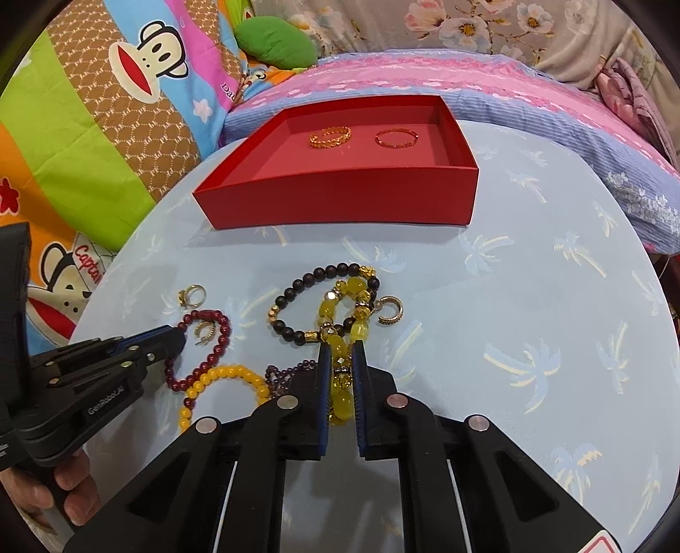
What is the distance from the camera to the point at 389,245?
187mm

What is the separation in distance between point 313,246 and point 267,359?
9.3 centimetres

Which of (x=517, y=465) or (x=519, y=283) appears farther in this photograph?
(x=519, y=283)

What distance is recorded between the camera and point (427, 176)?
6.15 inches

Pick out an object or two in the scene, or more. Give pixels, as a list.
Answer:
- yellow bead bracelet [329,313]

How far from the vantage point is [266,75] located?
1.965ft

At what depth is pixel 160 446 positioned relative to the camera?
124mm

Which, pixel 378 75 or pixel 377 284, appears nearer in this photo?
pixel 377 284

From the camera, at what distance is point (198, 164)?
425mm

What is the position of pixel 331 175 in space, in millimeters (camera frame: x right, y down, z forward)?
(-7, -77, 172)

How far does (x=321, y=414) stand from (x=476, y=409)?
0.086 m

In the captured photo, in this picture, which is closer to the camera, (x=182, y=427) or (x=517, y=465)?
(x=517, y=465)

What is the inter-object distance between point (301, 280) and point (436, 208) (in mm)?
109

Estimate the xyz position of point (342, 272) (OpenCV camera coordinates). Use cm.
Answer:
(0.1, -0.9, 17.7)

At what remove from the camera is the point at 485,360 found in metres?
0.125

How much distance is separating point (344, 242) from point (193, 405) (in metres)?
0.159

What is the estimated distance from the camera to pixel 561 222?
16.8 cm

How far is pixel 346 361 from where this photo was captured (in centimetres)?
13.0
